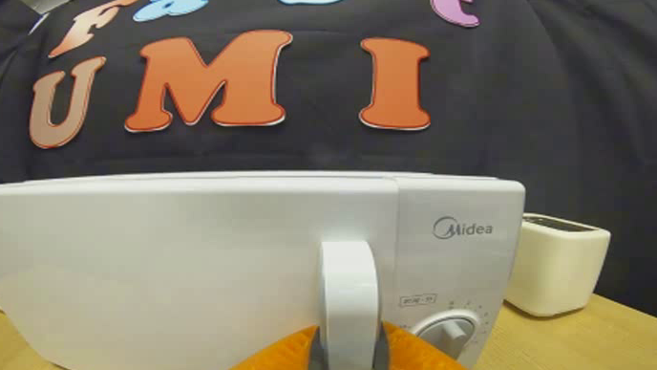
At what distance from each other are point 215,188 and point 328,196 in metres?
0.047

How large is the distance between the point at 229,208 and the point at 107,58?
0.818 metres

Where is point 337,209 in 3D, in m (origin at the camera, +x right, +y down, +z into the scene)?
(0.004, 0.012, 0.126)

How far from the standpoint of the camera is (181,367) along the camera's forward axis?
132 mm

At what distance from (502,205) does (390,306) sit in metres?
0.081

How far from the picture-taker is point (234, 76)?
0.604 metres

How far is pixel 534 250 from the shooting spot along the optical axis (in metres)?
0.296

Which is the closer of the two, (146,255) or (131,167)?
(146,255)

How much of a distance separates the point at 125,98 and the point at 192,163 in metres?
0.270

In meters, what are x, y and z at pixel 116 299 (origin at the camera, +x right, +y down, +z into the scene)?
(-0.114, 0.066, 0.123)

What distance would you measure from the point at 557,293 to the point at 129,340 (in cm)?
42.8

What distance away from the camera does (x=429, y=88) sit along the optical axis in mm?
594

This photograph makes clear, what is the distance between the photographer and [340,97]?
58.3 centimetres

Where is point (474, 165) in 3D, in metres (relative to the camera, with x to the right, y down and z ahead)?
(0.322, -0.053, 0.622)

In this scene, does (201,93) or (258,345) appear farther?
(201,93)

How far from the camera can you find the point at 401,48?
22.66 inches

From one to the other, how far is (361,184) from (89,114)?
809mm

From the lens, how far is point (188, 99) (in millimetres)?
605

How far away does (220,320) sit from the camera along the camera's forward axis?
129 millimetres

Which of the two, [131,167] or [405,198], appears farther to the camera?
[131,167]

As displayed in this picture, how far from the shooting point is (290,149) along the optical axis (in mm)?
594
